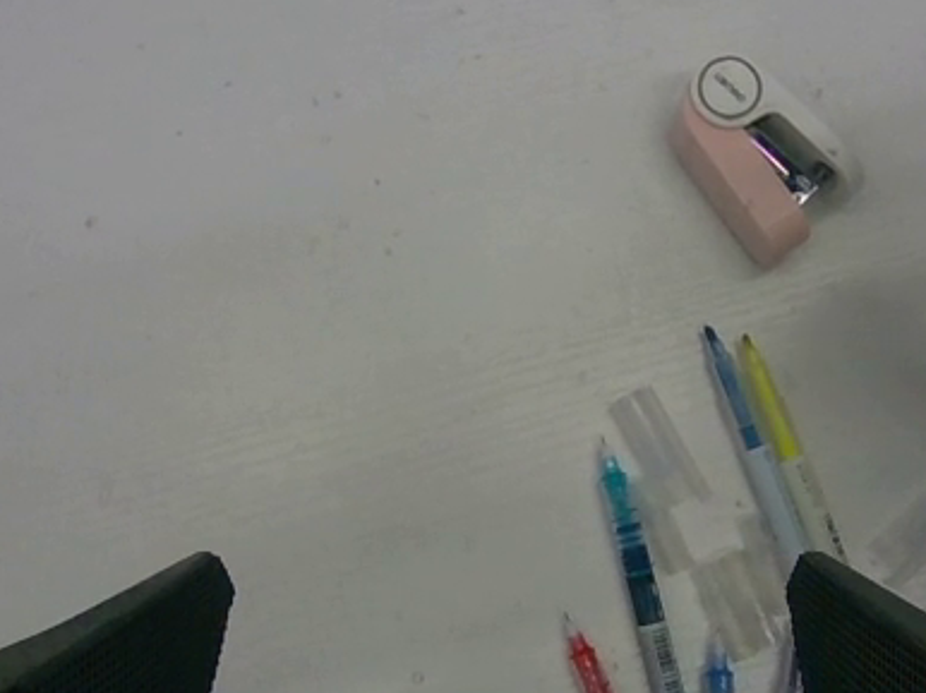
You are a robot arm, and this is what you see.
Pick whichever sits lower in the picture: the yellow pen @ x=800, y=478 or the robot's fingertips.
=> the robot's fingertips
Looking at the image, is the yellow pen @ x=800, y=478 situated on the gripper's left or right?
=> right
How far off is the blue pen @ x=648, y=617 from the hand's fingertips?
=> 16.7 centimetres
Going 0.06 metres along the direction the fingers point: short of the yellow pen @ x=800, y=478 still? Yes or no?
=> yes
